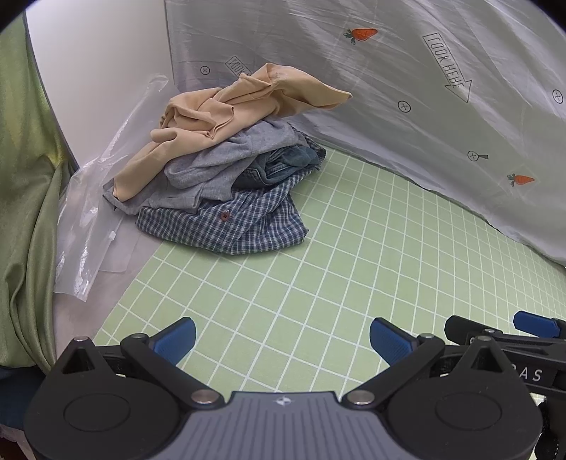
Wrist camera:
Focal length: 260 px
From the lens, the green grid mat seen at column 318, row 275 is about 38.2 cm away.
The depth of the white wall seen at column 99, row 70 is 33.6 cm.
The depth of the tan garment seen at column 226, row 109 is 36.6 cm.
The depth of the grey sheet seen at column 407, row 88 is 40.6 cm.
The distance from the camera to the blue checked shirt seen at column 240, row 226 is 36.7 cm.
